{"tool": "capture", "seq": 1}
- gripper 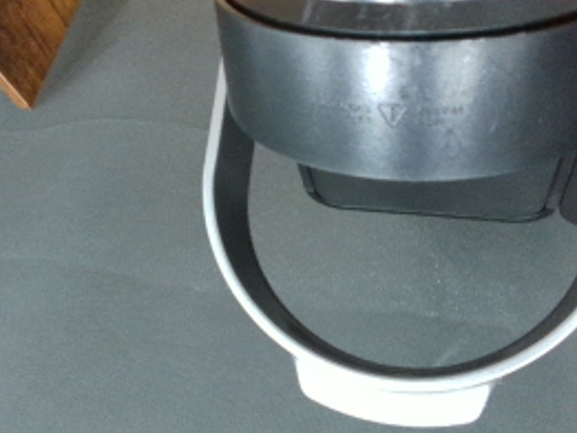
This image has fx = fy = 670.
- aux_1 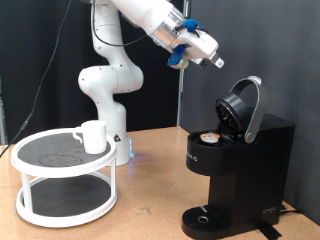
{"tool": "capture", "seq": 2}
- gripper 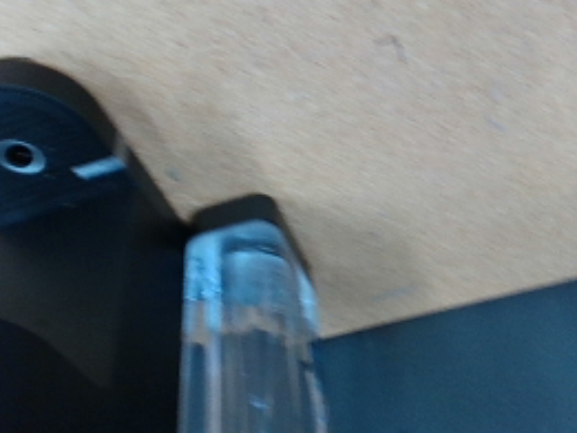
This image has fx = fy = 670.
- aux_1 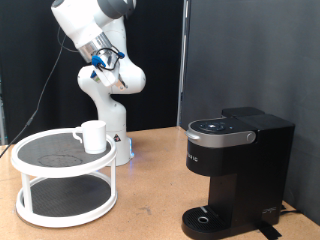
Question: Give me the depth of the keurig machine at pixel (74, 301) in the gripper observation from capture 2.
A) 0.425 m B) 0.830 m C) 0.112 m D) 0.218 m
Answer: A)

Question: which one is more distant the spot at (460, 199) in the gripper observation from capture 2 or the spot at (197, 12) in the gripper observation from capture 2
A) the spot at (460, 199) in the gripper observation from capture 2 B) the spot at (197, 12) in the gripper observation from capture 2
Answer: A)

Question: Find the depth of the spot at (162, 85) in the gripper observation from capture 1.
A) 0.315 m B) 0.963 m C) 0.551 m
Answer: C)

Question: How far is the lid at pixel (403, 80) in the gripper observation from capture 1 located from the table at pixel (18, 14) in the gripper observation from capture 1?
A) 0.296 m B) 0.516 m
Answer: B)

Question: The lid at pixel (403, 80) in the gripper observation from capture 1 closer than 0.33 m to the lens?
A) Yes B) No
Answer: A)

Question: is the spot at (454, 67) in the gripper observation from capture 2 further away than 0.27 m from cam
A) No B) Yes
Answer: B)

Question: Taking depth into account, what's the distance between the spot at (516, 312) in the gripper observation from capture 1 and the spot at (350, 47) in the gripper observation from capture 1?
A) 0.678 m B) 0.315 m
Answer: B)

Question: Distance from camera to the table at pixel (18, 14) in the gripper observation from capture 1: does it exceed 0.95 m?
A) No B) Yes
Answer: A)

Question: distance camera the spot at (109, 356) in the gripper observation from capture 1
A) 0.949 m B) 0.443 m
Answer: B)

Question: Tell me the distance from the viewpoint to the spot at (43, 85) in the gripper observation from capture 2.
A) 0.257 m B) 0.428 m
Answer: B)

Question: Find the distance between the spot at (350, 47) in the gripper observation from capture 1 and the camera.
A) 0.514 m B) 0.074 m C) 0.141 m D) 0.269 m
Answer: C)

